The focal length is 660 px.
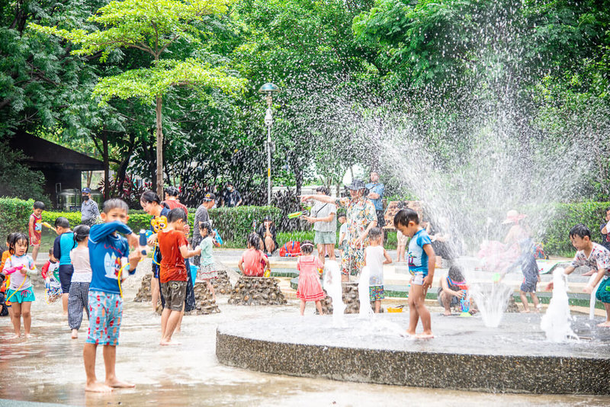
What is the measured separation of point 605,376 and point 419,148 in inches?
721

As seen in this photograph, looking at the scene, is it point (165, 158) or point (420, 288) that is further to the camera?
point (165, 158)

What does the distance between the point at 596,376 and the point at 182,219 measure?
4.58 m

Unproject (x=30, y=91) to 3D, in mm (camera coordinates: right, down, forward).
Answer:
(-10321, -4234, 24781)

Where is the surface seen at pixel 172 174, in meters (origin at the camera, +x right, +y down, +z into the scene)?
(-7.11, -1.54, 35.38)

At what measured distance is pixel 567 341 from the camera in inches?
252

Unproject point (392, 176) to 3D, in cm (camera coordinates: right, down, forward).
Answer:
(349, -108, 2633)

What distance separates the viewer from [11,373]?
611 cm

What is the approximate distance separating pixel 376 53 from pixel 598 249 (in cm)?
2295

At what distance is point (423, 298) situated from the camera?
6559 mm

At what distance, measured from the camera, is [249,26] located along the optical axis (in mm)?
32906

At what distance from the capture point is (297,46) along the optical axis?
29.5 m

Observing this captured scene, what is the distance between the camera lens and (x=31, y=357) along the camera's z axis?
697 cm

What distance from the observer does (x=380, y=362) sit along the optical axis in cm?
564

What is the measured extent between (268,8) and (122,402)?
27.7 metres

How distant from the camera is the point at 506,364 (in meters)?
5.38

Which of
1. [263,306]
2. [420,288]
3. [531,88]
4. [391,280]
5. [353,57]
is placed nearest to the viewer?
[420,288]

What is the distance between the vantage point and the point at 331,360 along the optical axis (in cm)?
582

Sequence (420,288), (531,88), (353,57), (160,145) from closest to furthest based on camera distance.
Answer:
(420,288), (531,88), (160,145), (353,57)

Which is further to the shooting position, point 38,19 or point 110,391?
point 38,19

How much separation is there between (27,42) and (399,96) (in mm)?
13540

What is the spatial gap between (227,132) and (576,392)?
2633cm

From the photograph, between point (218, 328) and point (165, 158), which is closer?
point (218, 328)
